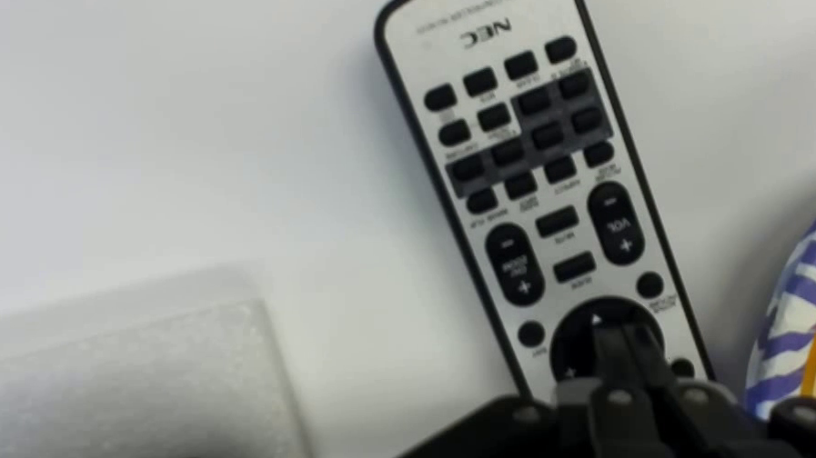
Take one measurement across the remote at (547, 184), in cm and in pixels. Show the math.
Actual span ≈ 4.9 cm
Edge pixels: (452, 219), (633, 153)
Span in the image = √((633 - 452)² + (219 - 153)²) = 193 px
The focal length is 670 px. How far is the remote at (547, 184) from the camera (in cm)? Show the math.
Depth = focal length × actual span / span in the image = 670 × 4.9 / 193 = 17.0 cm
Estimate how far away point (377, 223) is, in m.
0.185
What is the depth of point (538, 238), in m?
0.172
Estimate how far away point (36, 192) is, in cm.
17.5
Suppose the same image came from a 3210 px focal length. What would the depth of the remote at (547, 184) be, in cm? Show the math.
Depth = focal length × actual span / span in the image = 3210 × 4.9 / 193 = 81.5 cm
